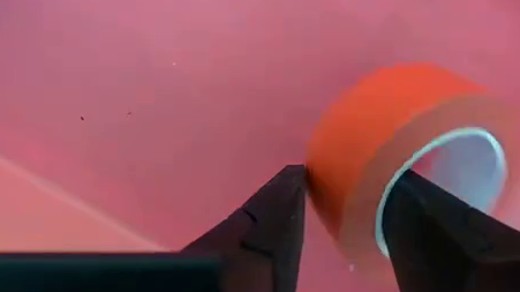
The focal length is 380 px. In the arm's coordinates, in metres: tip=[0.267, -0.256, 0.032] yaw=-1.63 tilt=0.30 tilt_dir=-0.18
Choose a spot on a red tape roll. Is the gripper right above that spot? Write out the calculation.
Red tape roll: at (396, 150)
Spot straight below the gripper: (339, 175)
Error right in the image ~ 0.010 m
Error up in the image ~ 0.011 m
Image right, in the arm's axes = (cos(yaw), sin(yaw)) = (cos(-1.63), sin(-1.63)) = (-0.059, -0.998)
Image up, in the arm's axes = (-sin(yaw), cos(yaw)) = (0.998, -0.059)
Move = error right * image right + error up * image up = 0.010 * (-0.059, -0.998) + 0.011 * (0.998, -0.059) = (0.010, -0.011) m
Goal = tip + move = (0.267, -0.256) + (0.010, -0.011) = (0.277, -0.267) m
Length of the move = sqrt(0.010**2 + (-0.011)**2) = 0.015 m
Lined up (within 0.02 m)? 0.015 < 0.02, so yes
